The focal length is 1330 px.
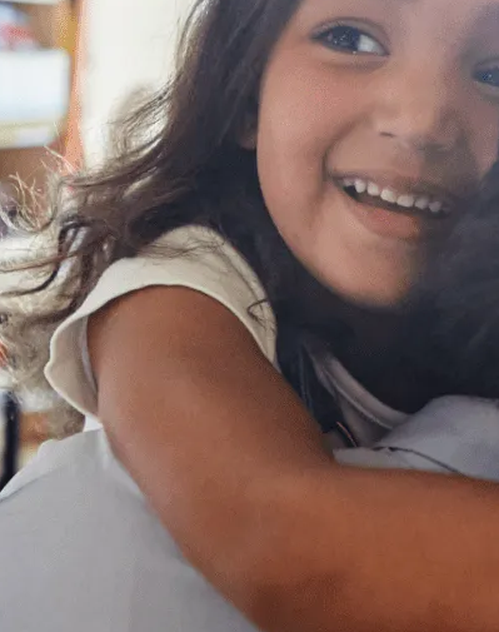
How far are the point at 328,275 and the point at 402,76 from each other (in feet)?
0.49

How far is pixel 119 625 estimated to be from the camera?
0.55 m

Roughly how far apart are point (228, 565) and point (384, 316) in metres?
0.45

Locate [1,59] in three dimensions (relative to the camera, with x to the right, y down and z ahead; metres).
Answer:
(-0.62, -0.64, 3.28)

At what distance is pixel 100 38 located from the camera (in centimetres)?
390

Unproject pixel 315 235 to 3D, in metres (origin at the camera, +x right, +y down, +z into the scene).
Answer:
(0.05, -0.06, 0.96)

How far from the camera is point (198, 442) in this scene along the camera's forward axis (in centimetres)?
65

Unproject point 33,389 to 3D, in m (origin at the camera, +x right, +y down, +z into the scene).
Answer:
(-0.21, 0.07, 1.29)

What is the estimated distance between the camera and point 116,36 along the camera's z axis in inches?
154

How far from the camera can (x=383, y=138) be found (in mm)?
906

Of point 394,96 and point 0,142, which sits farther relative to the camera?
point 0,142

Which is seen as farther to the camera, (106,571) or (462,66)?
(462,66)

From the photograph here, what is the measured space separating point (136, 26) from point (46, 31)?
1.05ft

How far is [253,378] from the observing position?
729mm

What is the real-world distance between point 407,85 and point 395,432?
12.2 inches

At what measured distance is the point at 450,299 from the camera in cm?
69

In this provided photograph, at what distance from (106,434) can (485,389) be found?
0.65 ft

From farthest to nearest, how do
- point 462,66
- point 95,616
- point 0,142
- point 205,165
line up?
point 0,142
point 205,165
point 462,66
point 95,616

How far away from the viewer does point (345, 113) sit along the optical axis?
93 cm

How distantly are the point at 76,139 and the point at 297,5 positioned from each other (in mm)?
2795

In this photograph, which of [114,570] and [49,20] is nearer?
[114,570]

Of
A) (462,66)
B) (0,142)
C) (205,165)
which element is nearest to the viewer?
(462,66)

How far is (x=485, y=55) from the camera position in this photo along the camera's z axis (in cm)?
88
